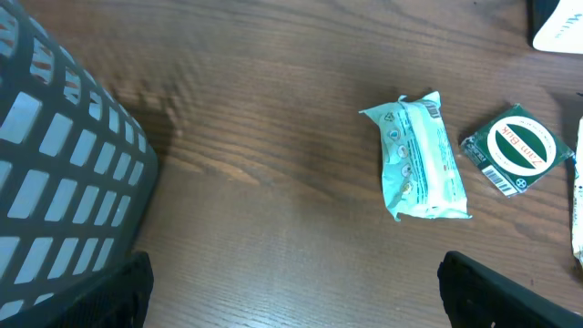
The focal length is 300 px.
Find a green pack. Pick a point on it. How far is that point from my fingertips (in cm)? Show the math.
Where the fingertips would meet: at (290, 269), depth ~ 9.5 cm
Green pack: at (515, 150), depth ~ 26.0 cm
Ahead = object depth - fingertip depth = 26.0 - 9.5 = 16.5 cm
Right of the fingertips ~ 19.8 cm
Down from the fingertips ~ -4.6 cm
Total distance = sqrt(ahead**2 + right**2 + down**2) = sqrt(16.5**2 + 19.8**2 + (-4.6)**2) = 26.2 cm
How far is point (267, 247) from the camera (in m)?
0.282
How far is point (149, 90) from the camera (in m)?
0.342
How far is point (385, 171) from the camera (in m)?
0.267
